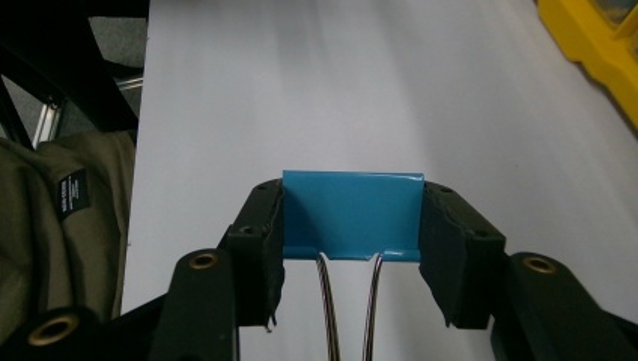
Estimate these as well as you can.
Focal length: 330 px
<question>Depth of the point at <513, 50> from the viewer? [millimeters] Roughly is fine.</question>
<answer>Approx. 242 millimetres</answer>
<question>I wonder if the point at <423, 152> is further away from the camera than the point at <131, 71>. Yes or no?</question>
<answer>No</answer>
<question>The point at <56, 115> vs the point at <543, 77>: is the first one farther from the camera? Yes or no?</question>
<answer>Yes</answer>
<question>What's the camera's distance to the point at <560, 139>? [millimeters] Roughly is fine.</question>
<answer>Approx. 205 millimetres</answer>
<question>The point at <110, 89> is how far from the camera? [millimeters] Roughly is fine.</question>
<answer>Approx. 423 millimetres</answer>
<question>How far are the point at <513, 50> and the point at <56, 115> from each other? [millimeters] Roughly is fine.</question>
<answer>Approx. 1361 millimetres</answer>
